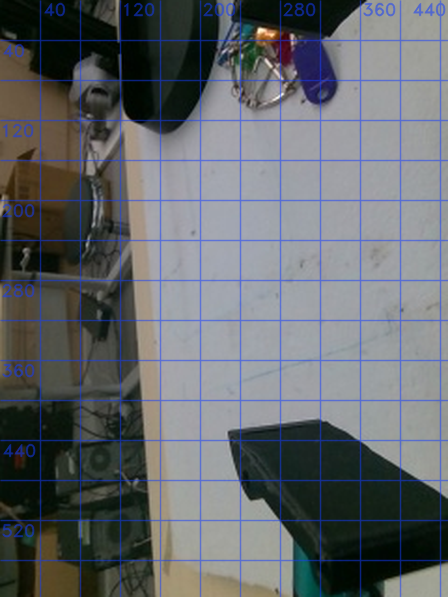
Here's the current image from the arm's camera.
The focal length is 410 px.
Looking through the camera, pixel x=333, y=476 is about 0.071 m away.
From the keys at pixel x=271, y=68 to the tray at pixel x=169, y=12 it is 0.255 m.
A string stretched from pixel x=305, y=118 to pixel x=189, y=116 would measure 0.171 m.
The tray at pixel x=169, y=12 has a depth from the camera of 0.460 m.
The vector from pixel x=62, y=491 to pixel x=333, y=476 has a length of 1.891 m.
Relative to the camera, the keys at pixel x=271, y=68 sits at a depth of 0.298 m.
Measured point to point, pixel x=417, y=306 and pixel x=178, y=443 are 0.255 m apart.
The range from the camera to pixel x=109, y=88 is 2.290 m.
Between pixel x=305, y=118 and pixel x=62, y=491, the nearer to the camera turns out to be pixel x=305, y=118.
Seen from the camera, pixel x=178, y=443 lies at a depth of 0.377 m.
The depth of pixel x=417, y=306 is 0.204 m.
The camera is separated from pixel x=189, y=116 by 0.402 m.
